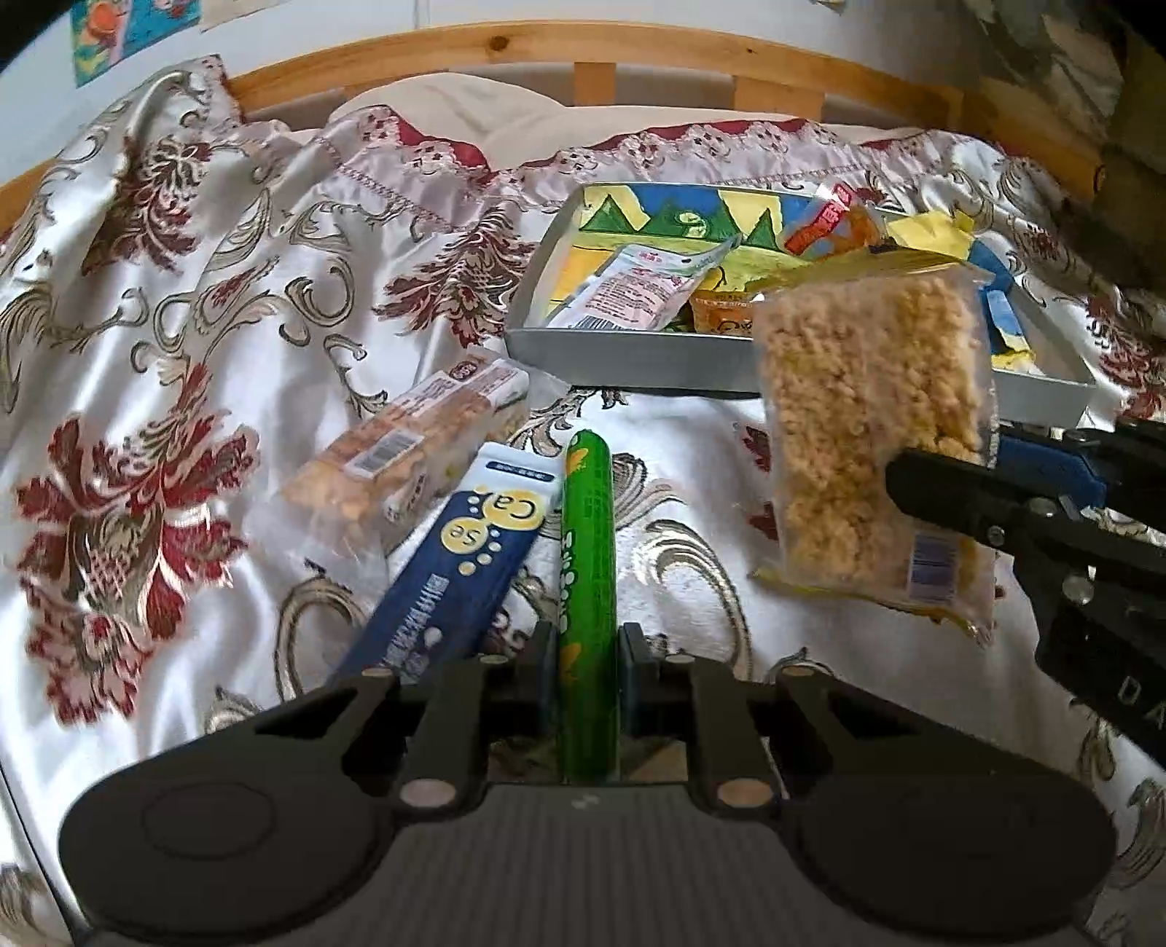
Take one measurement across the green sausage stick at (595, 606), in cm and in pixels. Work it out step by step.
Real size ~ 1.6 cm
Endpoints: (560, 606), (616, 606)
Size in the image = 616 - 560 = 56 px
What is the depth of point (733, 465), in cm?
22.4
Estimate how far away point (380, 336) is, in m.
0.316
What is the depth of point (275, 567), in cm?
16.2
